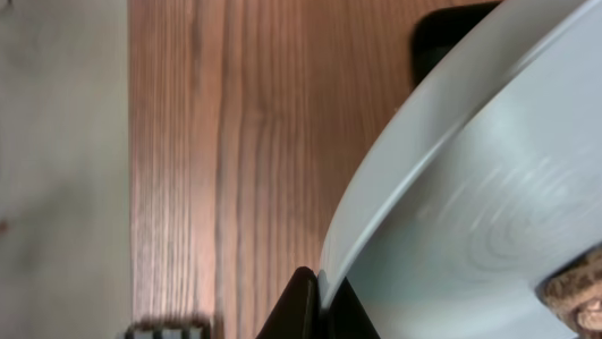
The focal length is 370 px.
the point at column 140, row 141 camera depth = 12 in
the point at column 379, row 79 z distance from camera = 11 in
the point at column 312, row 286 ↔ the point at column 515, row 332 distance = 5 in
